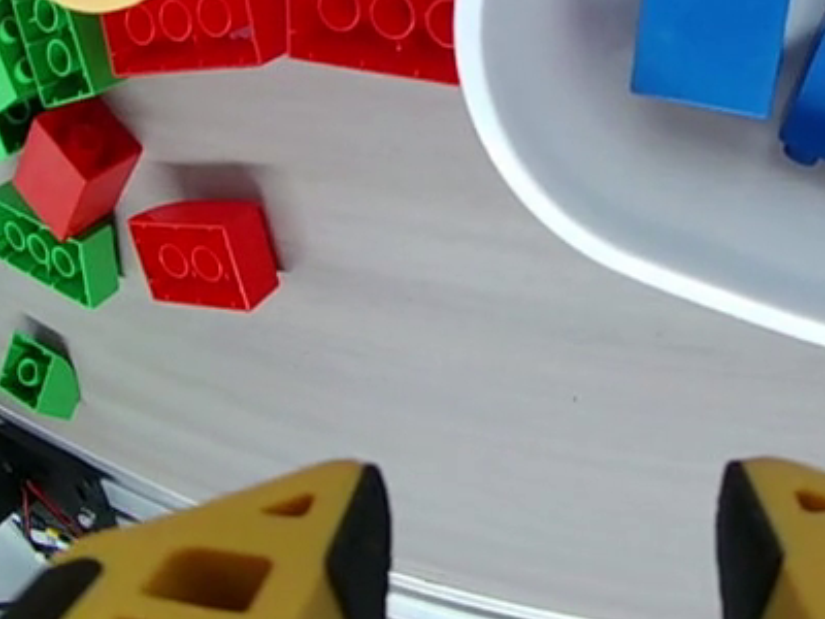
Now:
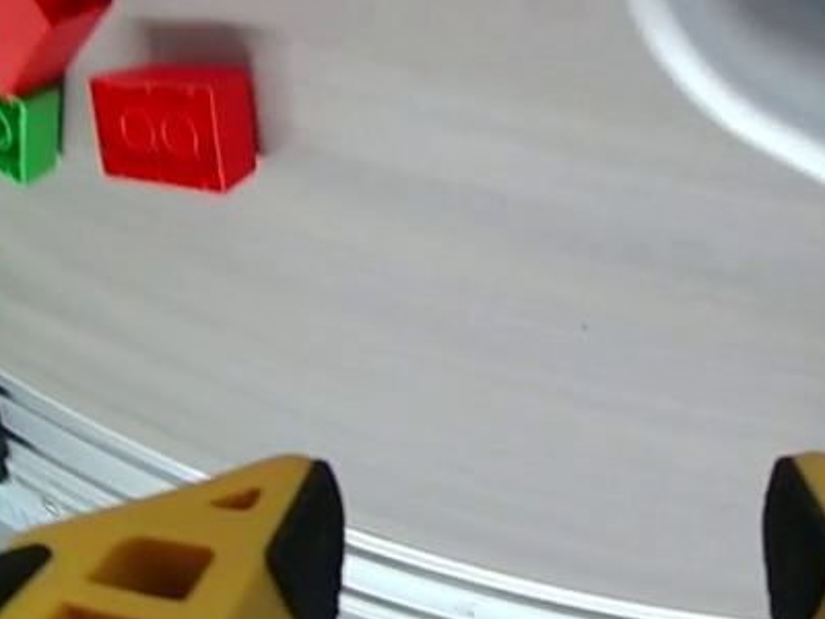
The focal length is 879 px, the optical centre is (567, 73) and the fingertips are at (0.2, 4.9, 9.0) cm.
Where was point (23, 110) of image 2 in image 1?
[80, 247]
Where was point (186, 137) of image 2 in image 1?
[212, 265]
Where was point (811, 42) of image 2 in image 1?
[725, 146]
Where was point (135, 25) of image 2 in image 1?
[164, 168]
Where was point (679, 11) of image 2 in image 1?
[545, 167]
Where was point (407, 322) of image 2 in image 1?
[427, 404]
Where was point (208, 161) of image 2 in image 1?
[233, 285]
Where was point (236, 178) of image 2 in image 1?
[259, 296]
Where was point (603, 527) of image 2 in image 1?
[624, 567]
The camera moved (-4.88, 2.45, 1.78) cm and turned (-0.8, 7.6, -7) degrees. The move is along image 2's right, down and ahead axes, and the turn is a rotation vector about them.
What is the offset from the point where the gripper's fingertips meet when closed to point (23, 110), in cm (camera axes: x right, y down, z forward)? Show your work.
In image 1: (80, 247)
Lens distortion: small
With the camera's turn undone = (80, 247) rotated by (0.8, -7.6, 7) degrees = (-103, 176)
Parallax in x = -103 - 23 = -126 px
Pixels from centre = -103 - 567 = -670 px
Depth = (focal length * move right - pixels from centre * move ahead) / parallax = (879 * (-4.88) - (-670) * 1.78) / (-126) = (-4289.52 - (-1192.6)) / (-126) = -3096.92 / (-126) = 24.6 cm
Right of the camera: about -18.0 cm
Down from the camera: about 1.2 cm
From the fingertips = (right, down, depth) - fingertips = (-18.0, 1.2, 24.6) - (0.2, 4.9, 9.0) = (-18.2, -3.7, 15.6) cm
Between the fingers? no
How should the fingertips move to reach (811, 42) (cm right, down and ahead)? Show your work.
In image 1: (725, 146)
Lens distortion: small
With the camera's turn undone = (725, 146) rotated by (0.8, -7.6, 7) degrees = (598, 144)
Parallax in x = 598 - 811 = -213 px
Pixels from centre = 598 - 567 = 31 px
Depth = (focal length * move right - pixels from centre * move ahead) / parallax = (879 * (-4.88) - 31 * 1.78) / (-213) = (-4289.52 - 55.18) / (-213) = -4344.7 / (-213) = 20.4 cm
Right of the camera = (x - centre x) * depth / focal length = (811 - 567) * 20.4 / 879 = 5.7 cm
Down from the camera = (y - centre y) * depth / focal length = (42 - 73) * 20.4 / 879 = -0.7 cm
From the fingertips = (right, down, depth) - fingertips = (5.7, -0.7, 20.4) - (0.2, 4.9, 9.0) = (5.5, -5.6, 11.4) cm
Between the fingers? no
